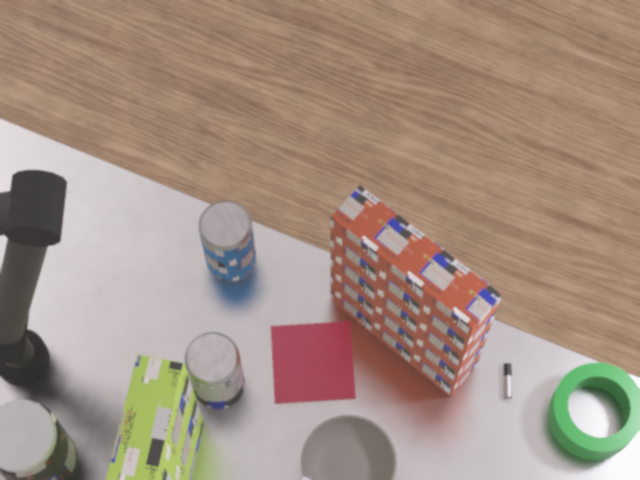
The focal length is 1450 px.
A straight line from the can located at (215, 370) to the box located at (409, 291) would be 0.9 ft long.
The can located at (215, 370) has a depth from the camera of 5.6 ft.
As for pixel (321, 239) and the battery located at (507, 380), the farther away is pixel (321, 239).
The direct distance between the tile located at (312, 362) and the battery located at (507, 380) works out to 0.8 ft.
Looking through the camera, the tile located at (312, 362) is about 6.0 ft away.
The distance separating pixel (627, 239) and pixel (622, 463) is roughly 3.2 ft.
